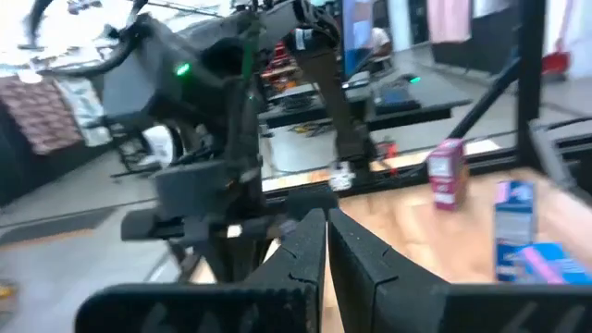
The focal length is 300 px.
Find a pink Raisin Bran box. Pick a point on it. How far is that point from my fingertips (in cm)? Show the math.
Where the fingertips would meet: at (326, 221), depth: about 11.0 cm
Pink Raisin Bran box: at (447, 166), depth: about 54.6 cm
Ahead = object depth - fingertip depth = 54.6 - 11.0 = 43.6 cm
Right of the fingertips: about 26.2 cm
Down from the fingertips: about -2.5 cm
Total distance = sqrt(ahead^2 + right^2 + down^2) = sqrt(43.6^2 + 26.2^2 + (-2.5)^2) = 50.9 cm
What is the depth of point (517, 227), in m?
0.369
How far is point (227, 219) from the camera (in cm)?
24.9
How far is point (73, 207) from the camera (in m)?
3.841
